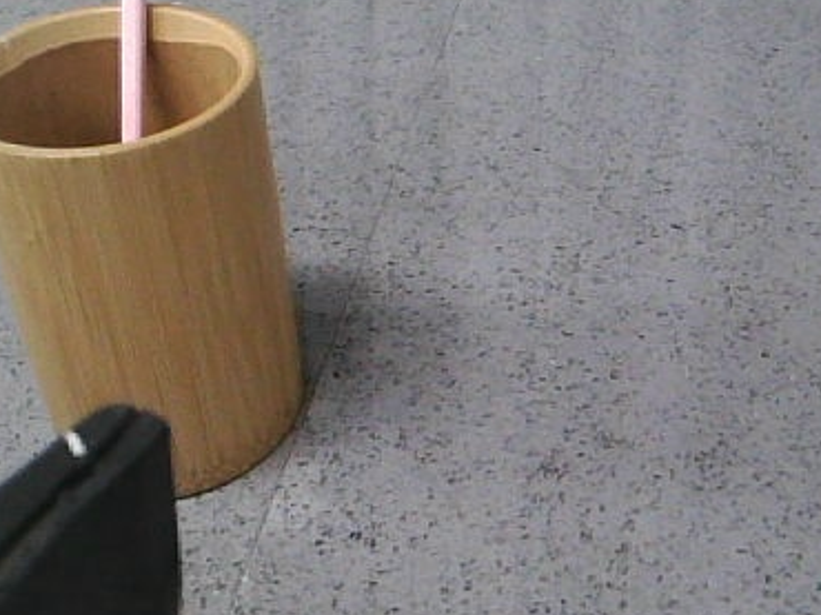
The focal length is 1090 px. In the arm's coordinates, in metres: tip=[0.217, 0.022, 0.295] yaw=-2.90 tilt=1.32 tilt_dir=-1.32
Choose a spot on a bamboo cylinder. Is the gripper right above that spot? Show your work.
Bamboo cylinder: pixel (143, 263)
Going straight down, the gripper lands: below the picture
Error right in the picture ≈ -0.097 m
Error up in the picture ≈ 0.146 m
Picture right, in the arm's axes = (cos(yaw), sin(yaw)) = (cos(-2.90), sin(-2.90)) = (-0.971, -0.239)
Picture up, in the arm's axes = (-sin(yaw), cos(yaw)) = (0.239, -0.971)
Move = error right × picture right + error up × picture up = -0.097 × (-0.971, -0.239) + 0.146 × (0.239, -0.971) = (0.129, -0.119) m
New position = tip + move = (0.217, 0.022) + (0.129, -0.119) = (0.346, -0.097) m
Length of the move = √(0.129² + (-0.119)²) = 0.176 m
Lined up (within 0.02 m)? 0.176 ≥ 0.02, so no
